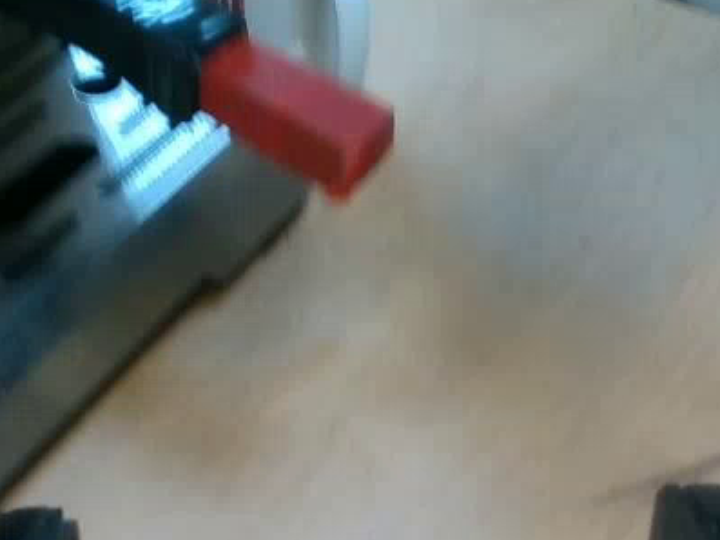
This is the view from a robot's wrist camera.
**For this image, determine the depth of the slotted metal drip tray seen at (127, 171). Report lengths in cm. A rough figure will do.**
40

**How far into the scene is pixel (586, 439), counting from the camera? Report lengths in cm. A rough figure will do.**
40

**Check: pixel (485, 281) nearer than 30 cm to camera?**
no

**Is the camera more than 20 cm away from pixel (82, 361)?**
yes

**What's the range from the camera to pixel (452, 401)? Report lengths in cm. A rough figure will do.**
41

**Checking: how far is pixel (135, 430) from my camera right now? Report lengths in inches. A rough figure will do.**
15

